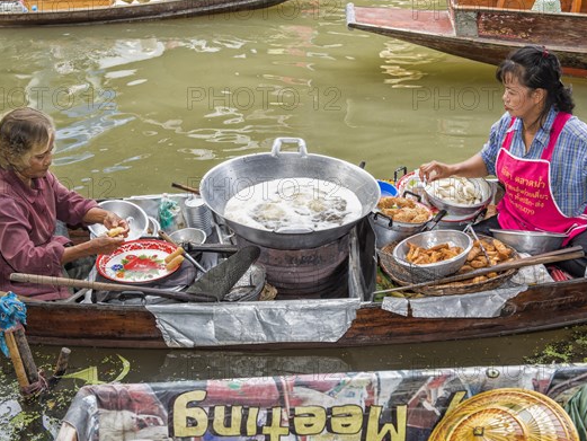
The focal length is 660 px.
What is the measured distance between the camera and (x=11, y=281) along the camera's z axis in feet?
12.6

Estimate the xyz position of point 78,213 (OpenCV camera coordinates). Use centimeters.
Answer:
(-135, -4, 413)

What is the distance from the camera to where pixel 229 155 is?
7097 millimetres

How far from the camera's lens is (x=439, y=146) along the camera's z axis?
7.26 meters

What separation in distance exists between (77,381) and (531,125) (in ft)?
10.2

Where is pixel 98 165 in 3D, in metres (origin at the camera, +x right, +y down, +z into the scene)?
(-2.05, -0.58, 6.89)

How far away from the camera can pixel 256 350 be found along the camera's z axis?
4034mm

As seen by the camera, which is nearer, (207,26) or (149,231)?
(149,231)

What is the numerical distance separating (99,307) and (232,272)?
0.79 m

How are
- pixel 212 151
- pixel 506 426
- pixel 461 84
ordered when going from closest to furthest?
pixel 506 426 → pixel 212 151 → pixel 461 84

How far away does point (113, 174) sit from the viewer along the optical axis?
6.72m

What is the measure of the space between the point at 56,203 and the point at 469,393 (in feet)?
8.91

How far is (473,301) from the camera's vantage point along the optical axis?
3.78m

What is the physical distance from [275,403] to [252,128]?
5.28 meters

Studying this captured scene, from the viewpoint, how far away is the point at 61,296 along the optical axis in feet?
12.9

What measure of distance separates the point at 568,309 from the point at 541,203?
67 centimetres

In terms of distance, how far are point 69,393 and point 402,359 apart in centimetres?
199

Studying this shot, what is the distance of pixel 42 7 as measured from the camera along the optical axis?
37.0ft

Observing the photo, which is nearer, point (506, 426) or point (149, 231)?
point (506, 426)

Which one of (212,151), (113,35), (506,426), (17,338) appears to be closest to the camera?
(506,426)

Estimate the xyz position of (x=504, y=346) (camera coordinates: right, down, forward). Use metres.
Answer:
(1.34, 0.80, 4.15)

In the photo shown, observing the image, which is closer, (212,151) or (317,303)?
(317,303)

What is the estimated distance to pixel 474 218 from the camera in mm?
4551
